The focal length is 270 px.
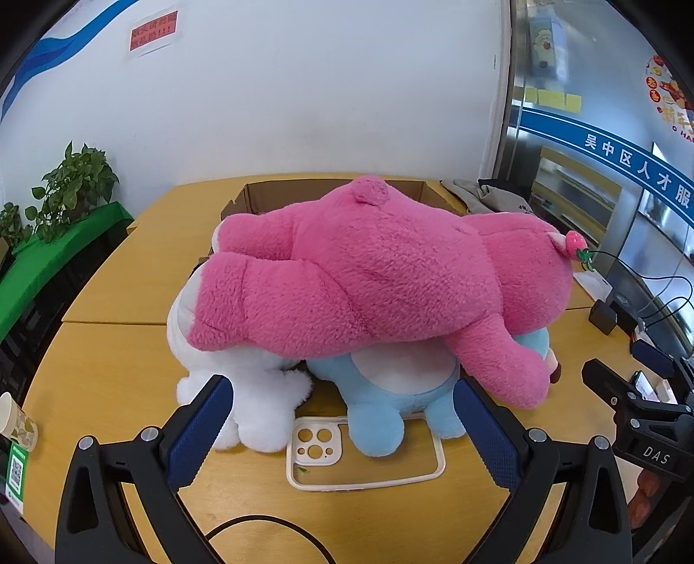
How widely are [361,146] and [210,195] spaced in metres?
0.58

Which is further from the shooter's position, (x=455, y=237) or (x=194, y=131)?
(x=194, y=131)

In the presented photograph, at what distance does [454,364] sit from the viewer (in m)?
0.23

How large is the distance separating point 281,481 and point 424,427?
0.15 m

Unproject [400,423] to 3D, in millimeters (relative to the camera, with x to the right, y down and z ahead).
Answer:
(48, 106, 207)

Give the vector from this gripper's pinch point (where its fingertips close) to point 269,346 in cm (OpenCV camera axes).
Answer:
(-4.9, -0.4, 4.0)

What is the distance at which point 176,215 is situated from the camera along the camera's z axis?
0.63m

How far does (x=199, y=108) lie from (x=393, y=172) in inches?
32.06

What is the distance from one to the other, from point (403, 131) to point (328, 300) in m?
0.98

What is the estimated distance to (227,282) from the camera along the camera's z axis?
0.17 meters

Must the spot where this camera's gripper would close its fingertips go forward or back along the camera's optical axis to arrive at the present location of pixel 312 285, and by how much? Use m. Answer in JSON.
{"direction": "forward", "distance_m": 0.038}

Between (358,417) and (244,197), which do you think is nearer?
(358,417)

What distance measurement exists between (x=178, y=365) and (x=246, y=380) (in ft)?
0.48

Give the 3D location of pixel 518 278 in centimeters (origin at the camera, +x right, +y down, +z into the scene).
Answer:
(14.1, -1.7, 18.2)

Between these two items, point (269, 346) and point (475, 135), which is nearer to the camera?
point (269, 346)

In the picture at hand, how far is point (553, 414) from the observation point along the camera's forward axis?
0.797 feet

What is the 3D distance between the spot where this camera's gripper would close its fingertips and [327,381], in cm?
16.8

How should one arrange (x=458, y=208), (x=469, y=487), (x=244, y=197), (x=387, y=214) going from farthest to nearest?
(x=458, y=208) > (x=244, y=197) > (x=469, y=487) > (x=387, y=214)

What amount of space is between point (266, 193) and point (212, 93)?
23.33 inches

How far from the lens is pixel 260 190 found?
1.864ft

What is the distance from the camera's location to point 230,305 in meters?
0.16

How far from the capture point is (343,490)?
0.20 metres

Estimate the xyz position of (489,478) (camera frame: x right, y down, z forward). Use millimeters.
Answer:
(148, 182, 196)

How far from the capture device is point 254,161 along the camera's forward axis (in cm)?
88.6

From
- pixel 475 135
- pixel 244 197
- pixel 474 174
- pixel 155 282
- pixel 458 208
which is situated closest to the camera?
pixel 155 282

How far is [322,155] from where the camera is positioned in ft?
2.98

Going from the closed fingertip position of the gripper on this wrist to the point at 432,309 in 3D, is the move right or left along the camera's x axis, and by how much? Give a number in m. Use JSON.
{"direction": "right", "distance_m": 0.056}
